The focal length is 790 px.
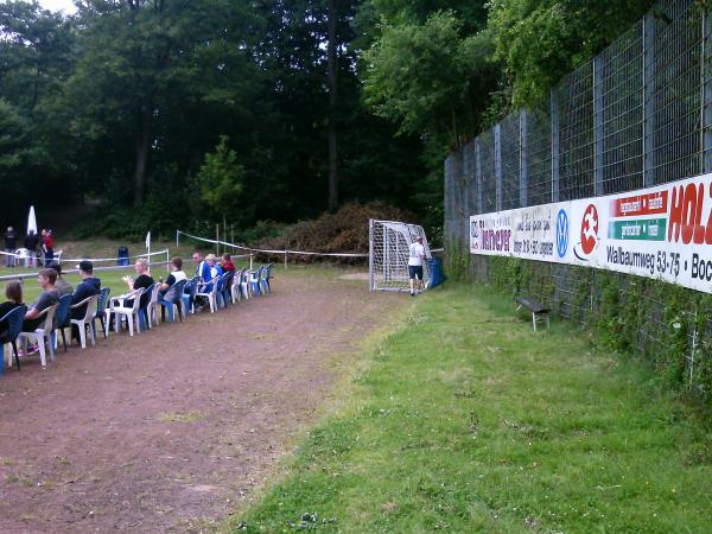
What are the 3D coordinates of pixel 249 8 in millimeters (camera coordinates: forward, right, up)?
(45781, -6178, 15014)

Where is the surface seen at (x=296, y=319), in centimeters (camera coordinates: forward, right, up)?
(1522, -116, -102)

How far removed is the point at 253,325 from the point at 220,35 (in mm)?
34080

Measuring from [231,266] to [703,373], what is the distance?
555 inches

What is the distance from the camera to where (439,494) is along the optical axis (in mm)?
4867

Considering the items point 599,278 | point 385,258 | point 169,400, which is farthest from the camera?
point 385,258

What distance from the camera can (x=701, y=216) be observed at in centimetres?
653

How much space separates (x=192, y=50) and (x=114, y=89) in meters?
4.79

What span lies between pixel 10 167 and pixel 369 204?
20.2 m

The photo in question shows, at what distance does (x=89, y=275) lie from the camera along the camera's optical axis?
1237 centimetres

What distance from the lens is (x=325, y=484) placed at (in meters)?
5.20

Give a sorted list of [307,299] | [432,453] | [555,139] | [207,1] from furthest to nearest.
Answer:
[207,1]
[307,299]
[555,139]
[432,453]

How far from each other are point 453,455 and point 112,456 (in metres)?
2.66

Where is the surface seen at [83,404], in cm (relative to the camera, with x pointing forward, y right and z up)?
(802, -278, -140)

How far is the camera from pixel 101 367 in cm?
1019

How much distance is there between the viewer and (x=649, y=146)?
8492 mm

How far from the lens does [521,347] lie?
33.8 ft

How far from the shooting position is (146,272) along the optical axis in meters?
14.3

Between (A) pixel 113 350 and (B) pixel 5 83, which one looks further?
(B) pixel 5 83

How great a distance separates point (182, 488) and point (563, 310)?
8.16 meters

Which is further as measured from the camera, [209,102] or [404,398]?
[209,102]

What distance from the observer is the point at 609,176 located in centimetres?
1011

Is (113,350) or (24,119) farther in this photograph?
(24,119)
